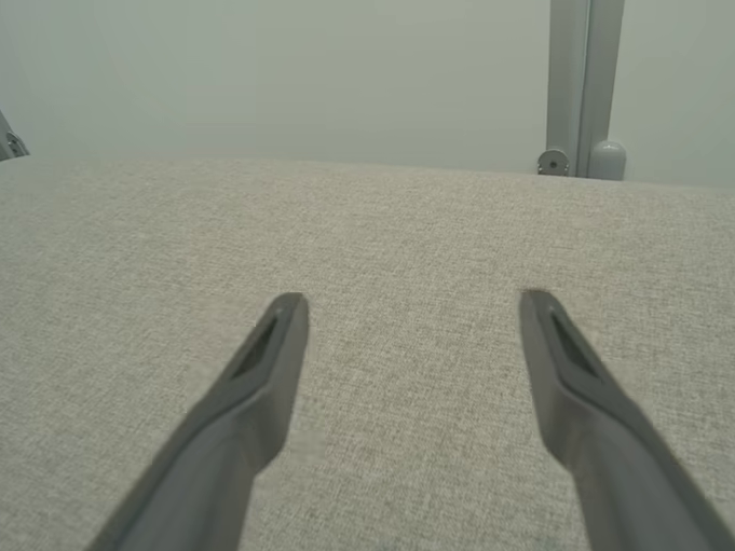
<question>How far from the camera would you say the surface at (149, 225) is?</question>
<answer>34.5 cm</answer>
<question>Seen from the camera, which is farther off, the surface at (358, 86) or the surface at (460, 231)?</question>
<answer>The surface at (358, 86)</answer>
<question>distance camera the surface at (696, 376)</question>
<answer>18.6 cm</answer>
<question>Find the distance between the surface at (724, 203) and the camera.</question>
<answer>28.0 cm</answer>
